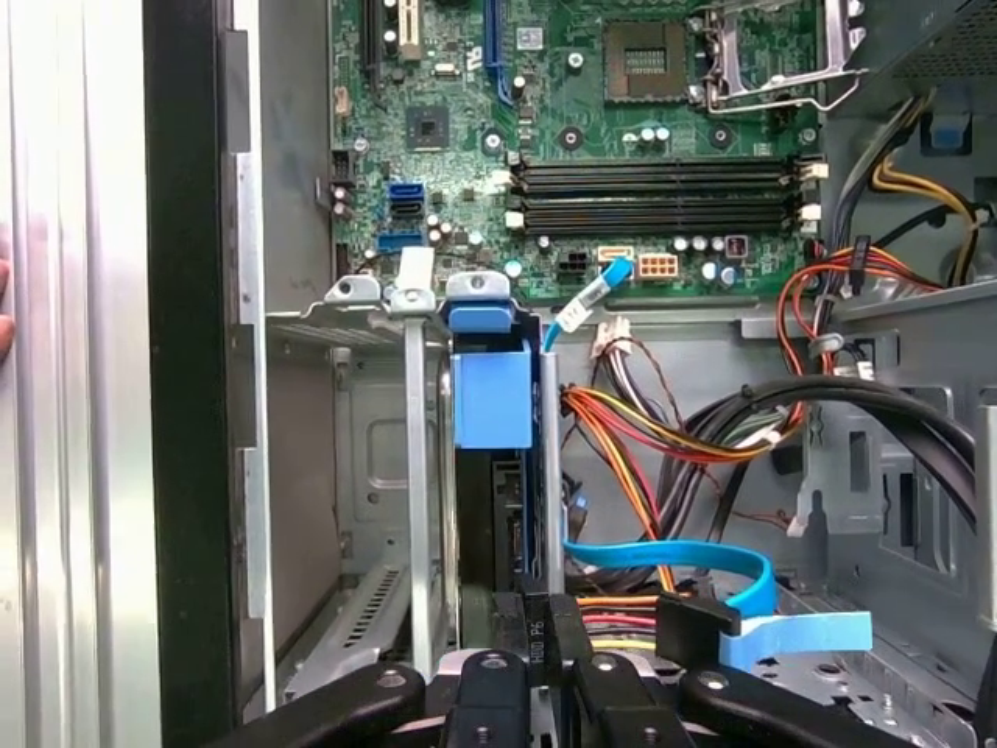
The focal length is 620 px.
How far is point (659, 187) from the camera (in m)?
0.302
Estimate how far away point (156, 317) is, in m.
0.153
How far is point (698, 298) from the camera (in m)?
0.314
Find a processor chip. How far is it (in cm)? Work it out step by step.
Position in the image: (645, 50)
Endpoints: (605, 62), (684, 62)
Size in pixels = 684 - 605 = 79 px
Real size ≈ 4.0 cm
Distance from the camera = focal length · real size / size in pixels = 620 · 4.0 / 79 = 31.4 cm
